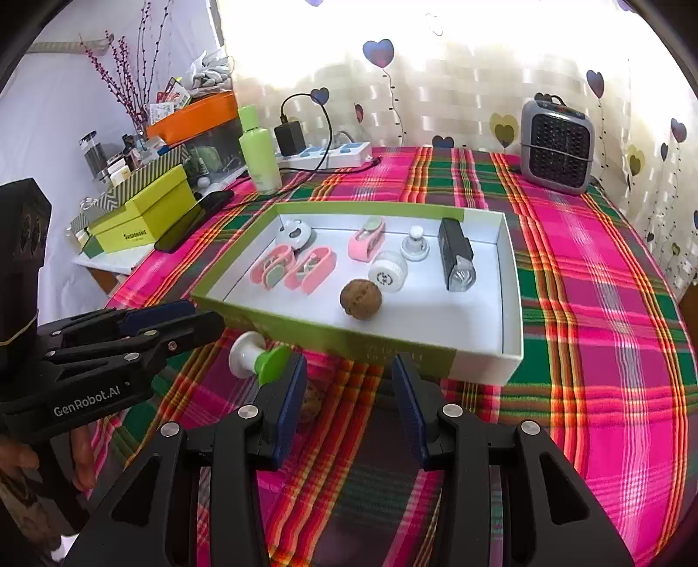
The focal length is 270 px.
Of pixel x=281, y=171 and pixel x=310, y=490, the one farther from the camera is pixel x=281, y=171.
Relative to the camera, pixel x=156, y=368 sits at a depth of 0.094 metres.
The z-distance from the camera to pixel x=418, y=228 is 0.206 metres.
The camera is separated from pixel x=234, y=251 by 0.237 metres.
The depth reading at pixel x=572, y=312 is 0.155 metres.
